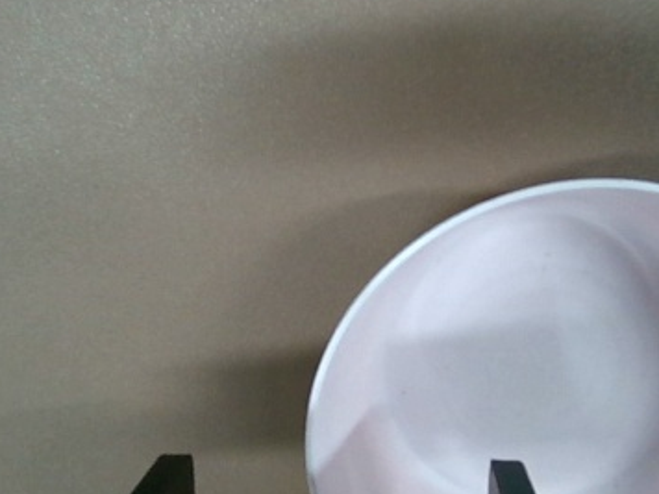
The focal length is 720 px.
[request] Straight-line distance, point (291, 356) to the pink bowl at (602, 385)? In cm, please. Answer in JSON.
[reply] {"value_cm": 8.4}
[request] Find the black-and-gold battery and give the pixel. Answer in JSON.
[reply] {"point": null}
